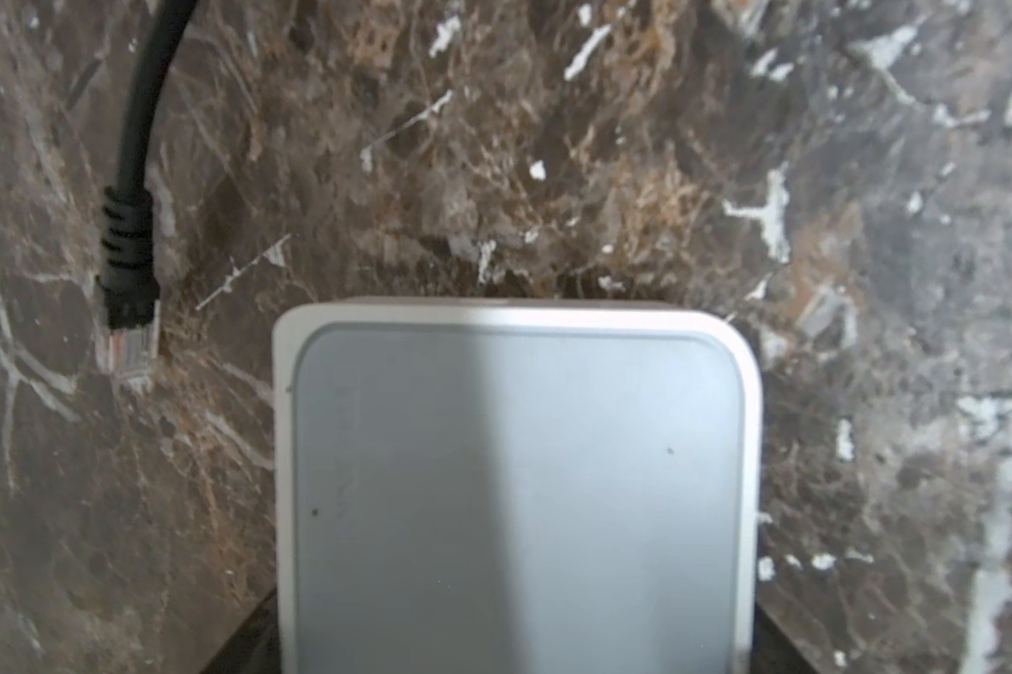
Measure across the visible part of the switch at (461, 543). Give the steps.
True size: about 6.5 cm
Edges: (276, 543), (756, 543)
Apparent size = 756 - 276 = 480 px
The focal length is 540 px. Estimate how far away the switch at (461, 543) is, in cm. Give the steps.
Distance from the camera = focal length * true size / apparent size = 540 * 6.5 / 480 = 7.3 cm
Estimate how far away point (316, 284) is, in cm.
12.2
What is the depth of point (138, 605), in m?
0.167
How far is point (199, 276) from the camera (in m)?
0.131
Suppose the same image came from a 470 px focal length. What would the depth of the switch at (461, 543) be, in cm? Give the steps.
Distance from the camera = focal length * true size / apparent size = 470 * 6.5 / 480 = 6.4 cm
